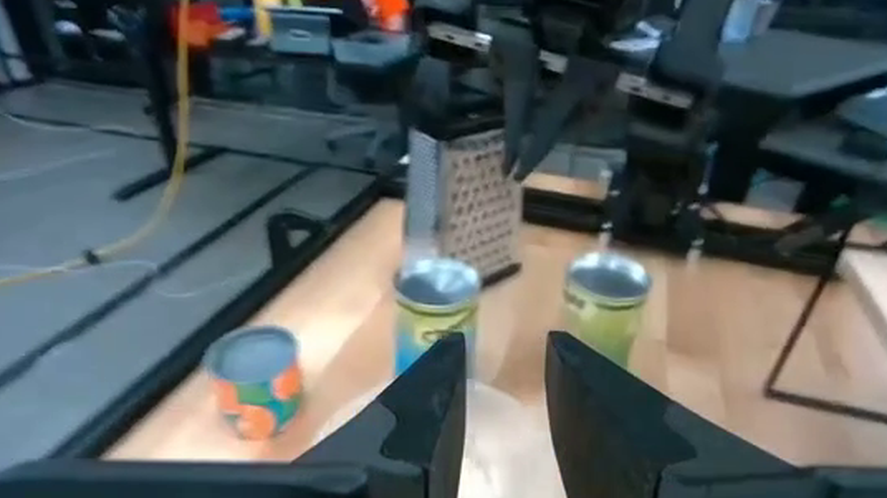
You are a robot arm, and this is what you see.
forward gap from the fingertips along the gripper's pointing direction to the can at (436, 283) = 0.291 meters
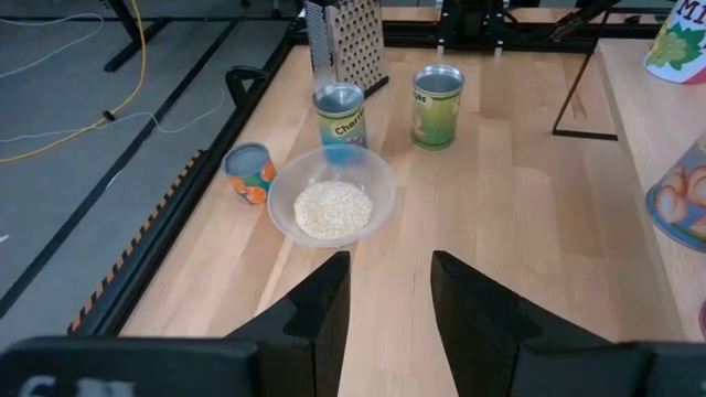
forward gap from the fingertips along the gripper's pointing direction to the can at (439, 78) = 0.416 meters
